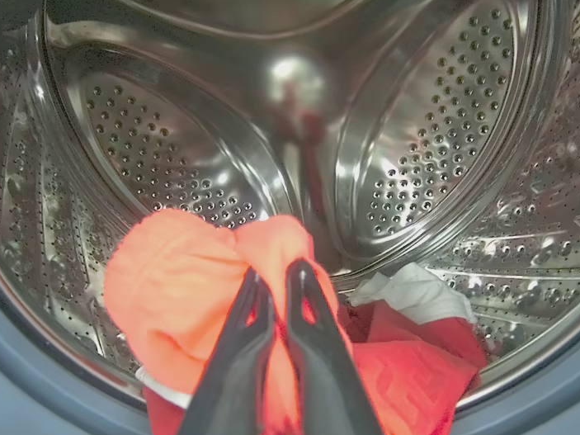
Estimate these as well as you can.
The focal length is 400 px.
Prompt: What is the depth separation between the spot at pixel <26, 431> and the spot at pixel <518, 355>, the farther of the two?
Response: approximately 4.1 centimetres

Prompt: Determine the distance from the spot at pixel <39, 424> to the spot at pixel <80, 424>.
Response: approximately 2.1 centimetres

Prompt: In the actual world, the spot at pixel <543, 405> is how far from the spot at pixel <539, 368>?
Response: approximately 1.7 centimetres

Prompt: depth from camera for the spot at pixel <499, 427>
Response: approximately 19.1 centimetres

